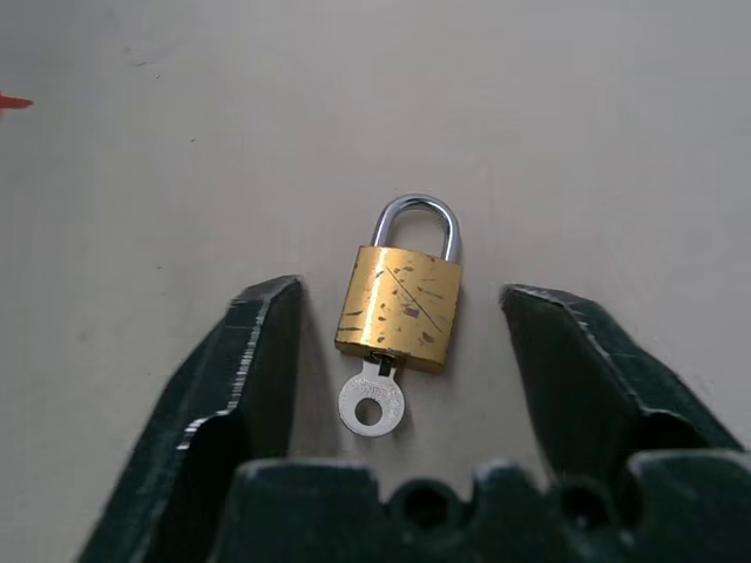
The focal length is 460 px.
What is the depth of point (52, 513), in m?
0.087
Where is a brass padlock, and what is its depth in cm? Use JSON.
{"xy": [403, 293], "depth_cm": 9.7}
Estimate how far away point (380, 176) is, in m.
0.122
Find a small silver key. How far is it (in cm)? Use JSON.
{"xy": [366, 386], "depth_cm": 9.5}
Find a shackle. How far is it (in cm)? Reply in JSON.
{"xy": [413, 199], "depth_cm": 11.4}
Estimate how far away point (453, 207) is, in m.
0.119
